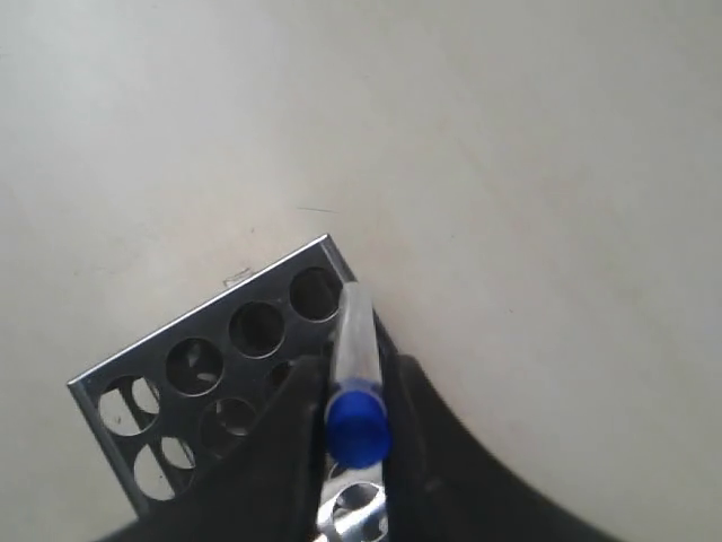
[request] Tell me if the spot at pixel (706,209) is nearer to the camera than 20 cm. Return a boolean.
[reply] false
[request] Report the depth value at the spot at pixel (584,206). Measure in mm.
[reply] 316 mm
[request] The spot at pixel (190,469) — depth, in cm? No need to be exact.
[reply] 20 cm
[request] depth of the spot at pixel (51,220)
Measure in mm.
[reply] 291 mm
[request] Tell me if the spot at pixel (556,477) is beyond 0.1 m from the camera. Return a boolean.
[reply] true
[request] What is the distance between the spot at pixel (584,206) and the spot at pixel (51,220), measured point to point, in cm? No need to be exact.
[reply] 29 cm
